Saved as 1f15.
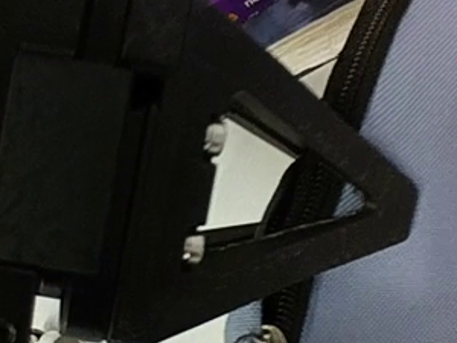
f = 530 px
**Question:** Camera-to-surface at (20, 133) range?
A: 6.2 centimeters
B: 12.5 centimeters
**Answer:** A: 6.2 centimeters

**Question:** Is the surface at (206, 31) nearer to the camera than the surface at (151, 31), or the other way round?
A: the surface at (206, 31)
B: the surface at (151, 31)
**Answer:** B: the surface at (151, 31)

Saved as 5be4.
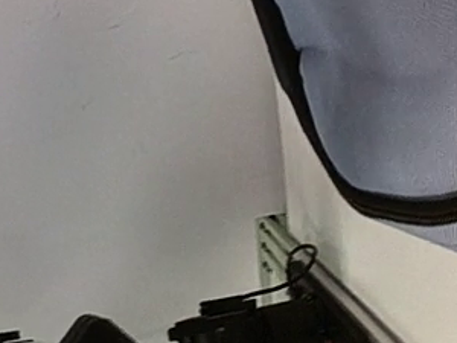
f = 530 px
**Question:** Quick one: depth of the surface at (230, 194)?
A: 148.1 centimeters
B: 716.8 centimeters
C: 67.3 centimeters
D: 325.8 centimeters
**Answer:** C: 67.3 centimeters

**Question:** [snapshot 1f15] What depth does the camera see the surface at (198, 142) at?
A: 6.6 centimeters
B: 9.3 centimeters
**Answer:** B: 9.3 centimeters

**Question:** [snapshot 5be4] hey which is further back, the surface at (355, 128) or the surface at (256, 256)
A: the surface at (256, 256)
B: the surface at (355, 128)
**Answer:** A: the surface at (256, 256)

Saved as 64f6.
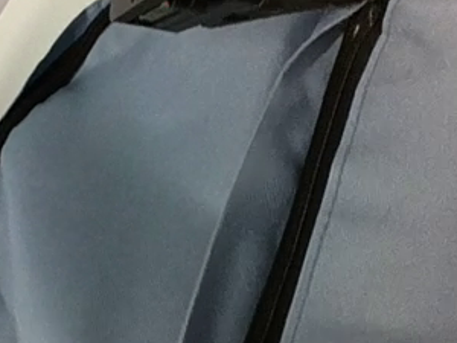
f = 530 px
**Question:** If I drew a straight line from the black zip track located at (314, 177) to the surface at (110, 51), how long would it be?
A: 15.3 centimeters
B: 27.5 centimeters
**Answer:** A: 15.3 centimeters

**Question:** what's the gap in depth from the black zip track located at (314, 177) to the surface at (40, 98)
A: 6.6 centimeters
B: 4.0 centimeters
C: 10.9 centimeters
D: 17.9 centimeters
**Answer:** C: 10.9 centimeters

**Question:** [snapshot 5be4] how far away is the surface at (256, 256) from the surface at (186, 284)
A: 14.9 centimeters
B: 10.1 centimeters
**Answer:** B: 10.1 centimeters

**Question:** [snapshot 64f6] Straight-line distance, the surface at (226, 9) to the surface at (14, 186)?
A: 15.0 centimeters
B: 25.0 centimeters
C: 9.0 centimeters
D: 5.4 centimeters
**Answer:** A: 15.0 centimeters

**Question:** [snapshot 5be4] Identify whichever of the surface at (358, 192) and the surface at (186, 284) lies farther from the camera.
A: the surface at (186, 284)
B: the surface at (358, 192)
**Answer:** A: the surface at (186, 284)

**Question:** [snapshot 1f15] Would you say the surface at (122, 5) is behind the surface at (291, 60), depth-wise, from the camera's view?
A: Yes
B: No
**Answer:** B: No

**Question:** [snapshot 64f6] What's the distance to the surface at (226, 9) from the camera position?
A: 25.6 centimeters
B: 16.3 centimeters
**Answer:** B: 16.3 centimeters

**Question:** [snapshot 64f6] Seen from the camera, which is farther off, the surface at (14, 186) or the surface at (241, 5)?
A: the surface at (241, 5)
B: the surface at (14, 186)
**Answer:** B: the surface at (14, 186)

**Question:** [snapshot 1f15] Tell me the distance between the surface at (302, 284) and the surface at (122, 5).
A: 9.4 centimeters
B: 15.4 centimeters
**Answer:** A: 9.4 centimeters

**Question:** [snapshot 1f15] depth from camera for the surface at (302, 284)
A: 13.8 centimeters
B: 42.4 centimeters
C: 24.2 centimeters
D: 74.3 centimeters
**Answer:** A: 13.8 centimeters

